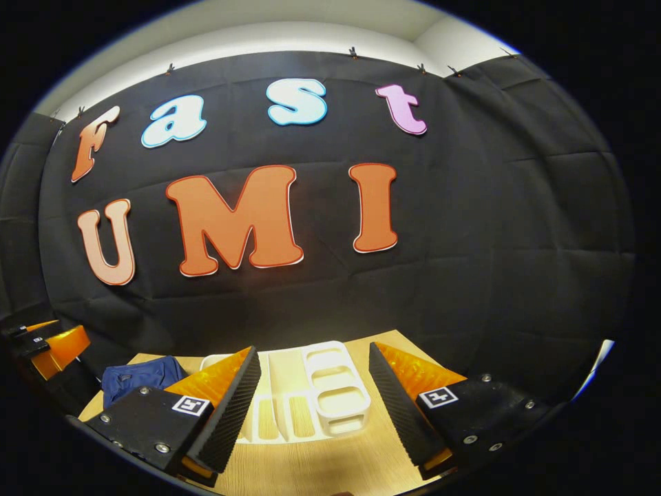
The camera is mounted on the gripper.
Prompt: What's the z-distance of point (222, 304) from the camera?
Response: 58.6 cm

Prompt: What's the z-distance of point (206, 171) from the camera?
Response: 50.5 cm

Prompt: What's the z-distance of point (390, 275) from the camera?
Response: 75.1 cm

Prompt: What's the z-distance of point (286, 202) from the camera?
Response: 58.9 cm

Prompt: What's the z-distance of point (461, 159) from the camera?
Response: 75.7 cm

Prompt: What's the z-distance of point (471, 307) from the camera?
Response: 90.7 cm

